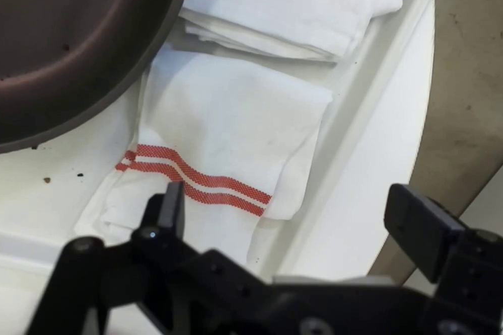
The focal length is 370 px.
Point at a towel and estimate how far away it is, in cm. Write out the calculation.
Position in the image: (226, 139)
Opposite edges: (134, 139), (305, 189)
Apparent size = √((305 − 134)² + (189 − 139)²) = 178 px
Physical size ≈ 15.5 cm
Depth = focal length × physical size / apparent size = 370 × 15.5 / 178 = 32.2 cm
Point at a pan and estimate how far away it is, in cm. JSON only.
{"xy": [22, 47], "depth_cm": 27.9}
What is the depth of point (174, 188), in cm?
14.7
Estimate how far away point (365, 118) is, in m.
0.308
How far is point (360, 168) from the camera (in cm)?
35.4
